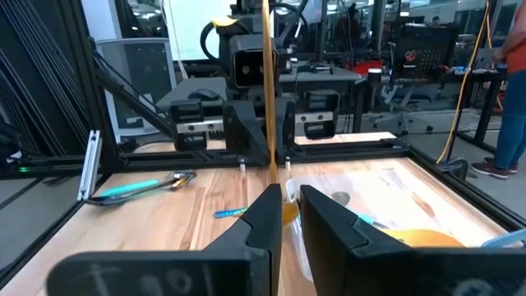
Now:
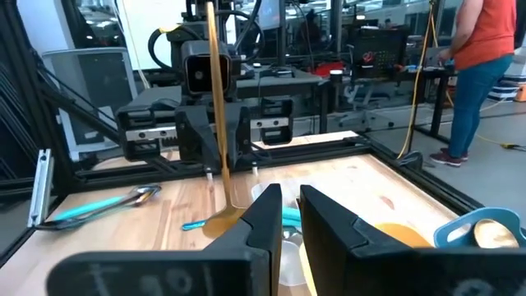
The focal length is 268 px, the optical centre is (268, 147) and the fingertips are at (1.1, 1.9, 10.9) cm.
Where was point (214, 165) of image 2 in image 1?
[263, 160]
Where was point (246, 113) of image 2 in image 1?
[292, 108]
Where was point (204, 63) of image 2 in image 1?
[251, 58]
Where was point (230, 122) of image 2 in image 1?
[278, 116]
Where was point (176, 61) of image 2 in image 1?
[223, 54]
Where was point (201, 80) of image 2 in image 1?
[248, 74]
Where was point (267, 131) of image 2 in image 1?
[310, 125]
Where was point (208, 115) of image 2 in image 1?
[255, 110]
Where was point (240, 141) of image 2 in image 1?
[285, 135]
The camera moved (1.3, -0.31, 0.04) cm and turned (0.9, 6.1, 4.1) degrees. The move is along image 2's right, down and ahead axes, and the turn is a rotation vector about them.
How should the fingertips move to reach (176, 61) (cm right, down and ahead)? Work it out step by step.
Match in image 1: (223, 54)
Lens distortion: small
With the camera's turn undone = (223, 54) rotated by (-0.9, -6.1, -4.1) degrees = (187, 61)
Shift in x = 187 - 176 = 11 px
Pixels from centre = 187 - 268 = -81 px
Depth = (focal length * move right - pixels from centre * move ahead) / shift = (268 * 1.3 - (-81) * 0.04) / 11 = (348.4 - (-3.24)) / 11 = 351.64 / 11 = 32.0 cm
Right of the camera ≈ -11.0 cm
Down from the camera ≈ -10.4 cm
Offset = (right, down, depth) - fingertips = (-11.0, -10.4, 32.0) - (1.1, 1.9, 10.9) = (-12.1, -12.3, 21.1) cm
Between the fingers? no
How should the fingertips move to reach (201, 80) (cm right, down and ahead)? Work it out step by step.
Match in image 1: (248, 74)
Lens distortion: small
With the camera's turn undone = (248, 74) rotated by (-0.9, -6.1, -4.1) degrees = (214, 80)
Shift in x = 214 - 201 = 13 px
Pixels from centre = 214 - 268 = -54 px
Depth = (focal length * move right - pixels from centre * move ahead) / shift = (268 * 1.3 - (-54) * 0.04) / 13 = (348.4 - (-2.16)) / 13 = 350.56 / 13 = 27.0 cm
Right of the camera = (x - centre x) * depth / focal length = (201 - 268) * 27.0 / 268 = -6.8 cm
Down from the camera = (y - centre y) * depth / focal length = (80 - 147) * 27.0 / 268 = -6.8 cm
Offset = (right, down, depth) - fingertips = (-6.8, -6.8, 27.0) - (1.1, 1.9, 10.9) = (-7.9, -8.7, 16.1) cm
Between the fingers? no
